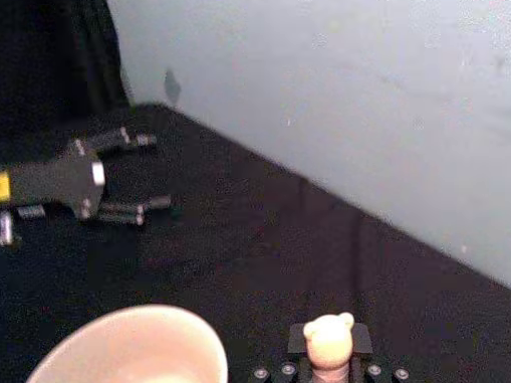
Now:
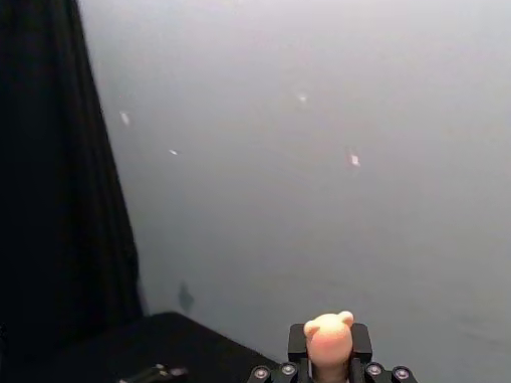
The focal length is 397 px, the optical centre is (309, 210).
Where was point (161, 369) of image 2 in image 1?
[125, 135]
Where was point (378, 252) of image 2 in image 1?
[405, 17]
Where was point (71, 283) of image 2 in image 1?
[42, 61]
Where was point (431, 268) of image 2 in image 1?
[472, 39]
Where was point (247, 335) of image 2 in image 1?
[238, 129]
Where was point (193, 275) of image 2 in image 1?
[178, 58]
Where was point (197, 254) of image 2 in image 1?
[181, 30]
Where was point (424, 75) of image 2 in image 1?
out of view
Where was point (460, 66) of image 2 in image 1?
out of view
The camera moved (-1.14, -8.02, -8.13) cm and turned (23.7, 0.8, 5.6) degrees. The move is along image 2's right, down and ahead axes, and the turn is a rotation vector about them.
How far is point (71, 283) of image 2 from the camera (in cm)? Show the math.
In image 1: (42, 61)
Lens distortion: small
Without the rotation = (42, 61) rotated by (-23.7, -0.8, -5.6) degrees = (43, 256)
Parallax in x = 43 − 71 = -28 px
Pixels from centre = 43 − 309 = -266 px
Depth = (focal length × move right − pixels from centre × move ahead) / parallax = (397 × (-1.14) − (-266) × (-8.13)) / (-28) = (-452.58 − 2162.58) / (-28) = -2615.16 / (-28) = 93.4 cm
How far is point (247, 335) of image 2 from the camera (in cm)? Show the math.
In image 1: (238, 129)
Lens distortion: small
Without the rotation = (238, 129) rotated by (-23.7, -0.8, -5.6) degrees = (232, 303)
Parallax in y = 303 − 335 = -32 px
Pixels from centre = 303 − 210 = 93 px
Depth = (focal length × move down − pixels from centre × move ahead) / parallax = (397 × (-8.02) − 93 × (-8.13)) / (-32) = (-3183.94 − (-756.09)) / (-32) = -2427.85 / (-32) = 75.9 cm
